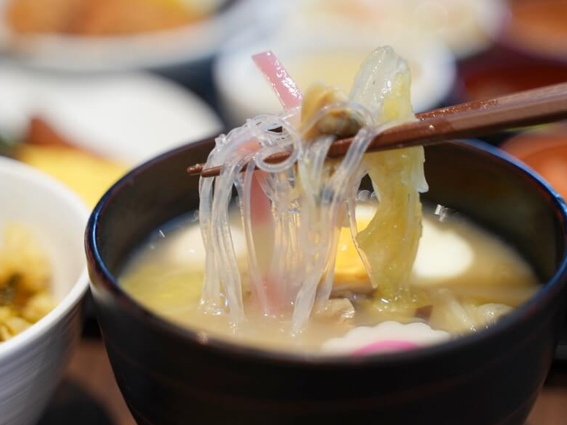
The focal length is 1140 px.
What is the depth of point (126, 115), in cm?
50.5
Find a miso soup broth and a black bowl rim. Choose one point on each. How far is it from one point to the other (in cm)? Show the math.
Miso soup broth: pixel (354, 309), depth ~ 28.4 cm
Black bowl rim: pixel (319, 357), depth ~ 22.9 cm
Offset across the image ~ 1.3 cm
Depth offset = 28.4 - 22.9 = 5.5 cm
Straight-line distance = sqrt(offset across the image**2 + depth offset**2) = sqrt(1.3**2 + 5.5**2) = 5.7 cm
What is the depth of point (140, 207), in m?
0.298
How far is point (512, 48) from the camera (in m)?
0.519
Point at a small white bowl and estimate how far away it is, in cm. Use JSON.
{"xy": [314, 60], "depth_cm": 53.0}
